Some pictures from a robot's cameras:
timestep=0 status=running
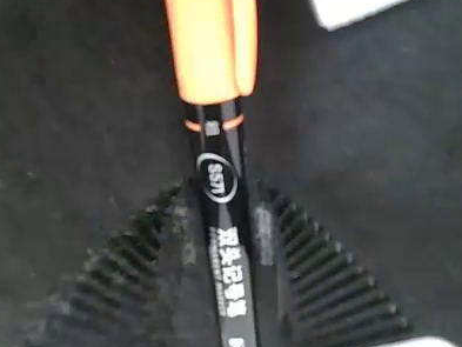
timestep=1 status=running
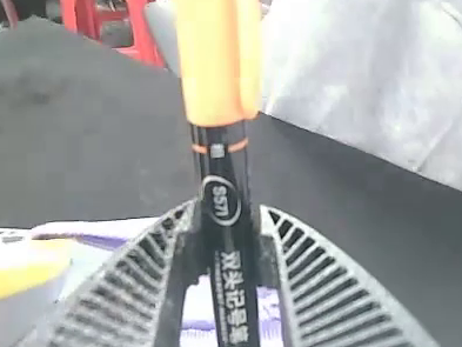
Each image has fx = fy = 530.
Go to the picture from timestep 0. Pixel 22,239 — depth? about 15.5 cm
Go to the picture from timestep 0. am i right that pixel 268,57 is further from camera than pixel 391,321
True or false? true
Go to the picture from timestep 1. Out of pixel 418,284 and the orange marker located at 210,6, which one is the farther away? pixel 418,284
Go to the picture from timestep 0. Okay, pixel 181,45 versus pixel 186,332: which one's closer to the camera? pixel 181,45
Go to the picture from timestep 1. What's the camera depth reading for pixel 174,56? about 72.3 cm
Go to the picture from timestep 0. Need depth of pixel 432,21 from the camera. about 12.4 cm
